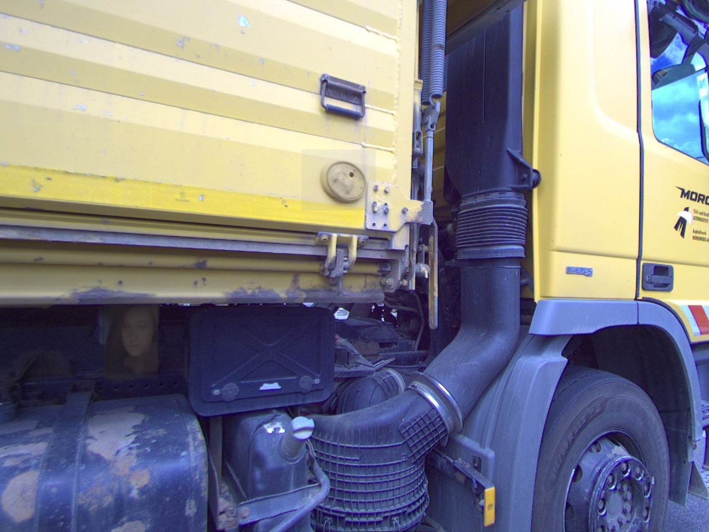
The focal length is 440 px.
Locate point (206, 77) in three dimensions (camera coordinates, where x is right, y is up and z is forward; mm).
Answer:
(-348, 429, 1062)

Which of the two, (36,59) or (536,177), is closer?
(36,59)

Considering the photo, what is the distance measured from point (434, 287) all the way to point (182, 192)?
125 cm

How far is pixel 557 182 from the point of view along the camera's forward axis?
1.60 metres

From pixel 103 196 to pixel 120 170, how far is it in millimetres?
86

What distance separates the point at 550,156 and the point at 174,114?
1190 millimetres

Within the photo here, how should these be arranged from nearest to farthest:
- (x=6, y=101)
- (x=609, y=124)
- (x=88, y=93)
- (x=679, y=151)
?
1. (x=6, y=101)
2. (x=88, y=93)
3. (x=609, y=124)
4. (x=679, y=151)

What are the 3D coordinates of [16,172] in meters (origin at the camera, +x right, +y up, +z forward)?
(-0.78, 0.21, 1.07)

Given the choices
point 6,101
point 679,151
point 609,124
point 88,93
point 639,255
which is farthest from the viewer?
point 679,151

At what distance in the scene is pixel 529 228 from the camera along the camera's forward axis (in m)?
1.64

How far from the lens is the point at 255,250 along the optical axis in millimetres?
1069

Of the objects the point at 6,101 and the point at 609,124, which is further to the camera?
the point at 609,124

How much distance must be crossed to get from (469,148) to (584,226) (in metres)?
0.53

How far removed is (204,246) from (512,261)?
1121 mm

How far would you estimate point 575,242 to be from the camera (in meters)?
1.47

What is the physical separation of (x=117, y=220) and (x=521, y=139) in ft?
4.40

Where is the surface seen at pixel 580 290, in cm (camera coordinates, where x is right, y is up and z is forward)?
(82, -8, 153)

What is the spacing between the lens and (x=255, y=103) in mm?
1128

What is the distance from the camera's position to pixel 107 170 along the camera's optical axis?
3.92ft

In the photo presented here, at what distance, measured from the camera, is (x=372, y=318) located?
128 inches

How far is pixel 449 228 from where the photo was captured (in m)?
1.79

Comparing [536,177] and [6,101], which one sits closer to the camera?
[6,101]

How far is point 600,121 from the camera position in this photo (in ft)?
5.57
